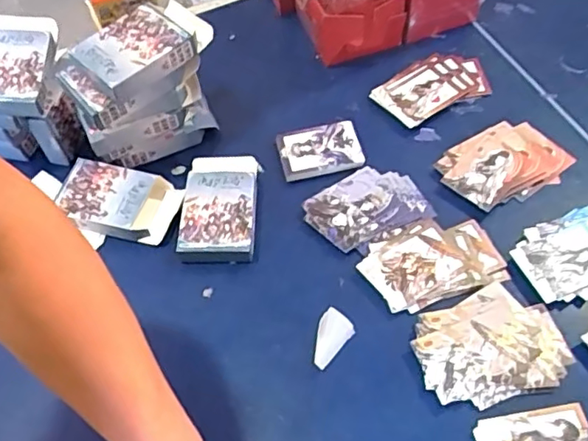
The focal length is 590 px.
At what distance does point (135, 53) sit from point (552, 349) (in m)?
0.491

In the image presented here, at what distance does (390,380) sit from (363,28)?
428 mm

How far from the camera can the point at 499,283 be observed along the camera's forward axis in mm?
586

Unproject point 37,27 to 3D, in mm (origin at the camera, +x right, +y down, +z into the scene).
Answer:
(-294, -221, 669)

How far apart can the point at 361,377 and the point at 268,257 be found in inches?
6.36

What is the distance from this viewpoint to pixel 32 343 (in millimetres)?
365

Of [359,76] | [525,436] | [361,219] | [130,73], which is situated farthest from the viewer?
[359,76]

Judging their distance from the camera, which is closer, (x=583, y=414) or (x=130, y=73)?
(x=583, y=414)

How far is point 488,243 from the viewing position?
0.617m

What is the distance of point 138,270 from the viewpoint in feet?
2.029

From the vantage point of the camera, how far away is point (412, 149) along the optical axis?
69.6cm

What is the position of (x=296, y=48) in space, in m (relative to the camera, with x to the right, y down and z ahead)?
(0.003, -0.234, 0.794)

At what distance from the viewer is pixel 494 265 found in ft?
1.966

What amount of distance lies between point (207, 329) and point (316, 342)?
109mm

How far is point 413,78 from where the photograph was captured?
29.03 inches

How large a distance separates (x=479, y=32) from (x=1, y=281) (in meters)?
0.695

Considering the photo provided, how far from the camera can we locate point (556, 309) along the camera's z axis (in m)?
0.569

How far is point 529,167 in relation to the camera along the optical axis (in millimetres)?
655

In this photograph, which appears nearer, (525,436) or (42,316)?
(42,316)

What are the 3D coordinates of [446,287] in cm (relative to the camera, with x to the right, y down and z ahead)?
(15.2, 6.7, 58.1)

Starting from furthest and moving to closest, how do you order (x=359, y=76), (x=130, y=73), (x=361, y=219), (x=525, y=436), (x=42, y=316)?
(x=359, y=76)
(x=361, y=219)
(x=130, y=73)
(x=525, y=436)
(x=42, y=316)

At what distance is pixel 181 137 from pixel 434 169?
301mm

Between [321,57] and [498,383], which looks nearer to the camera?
[498,383]
